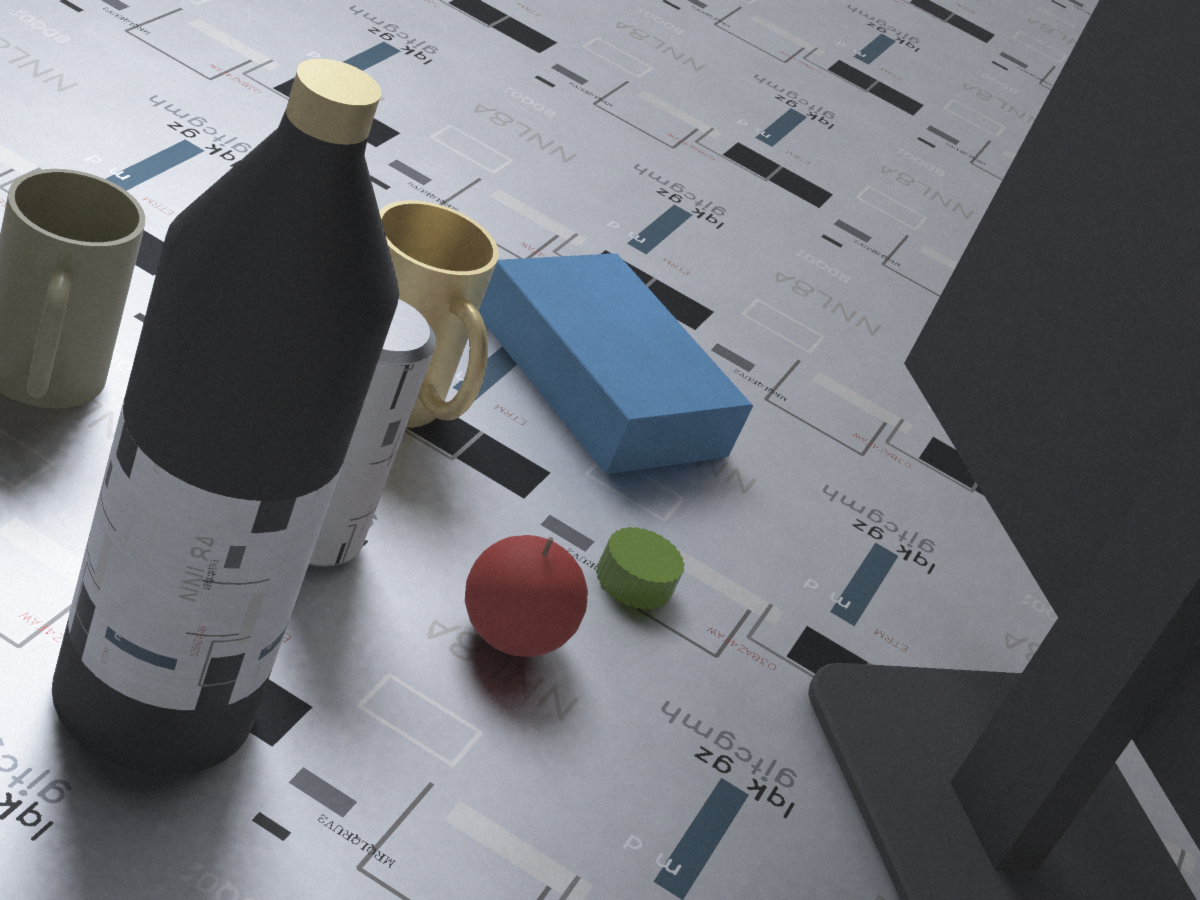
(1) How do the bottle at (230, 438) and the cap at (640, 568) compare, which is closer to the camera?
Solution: The bottle, I think.
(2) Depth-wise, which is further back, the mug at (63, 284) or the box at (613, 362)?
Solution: The box sits farther back.
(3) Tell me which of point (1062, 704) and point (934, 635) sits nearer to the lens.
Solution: Closer: point (1062, 704)
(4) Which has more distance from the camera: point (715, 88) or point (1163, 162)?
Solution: It would be point (715, 88).
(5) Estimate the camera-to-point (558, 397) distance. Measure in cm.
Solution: Around 112.2 cm.
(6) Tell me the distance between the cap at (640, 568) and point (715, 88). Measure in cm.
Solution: It's about 65.7 cm.
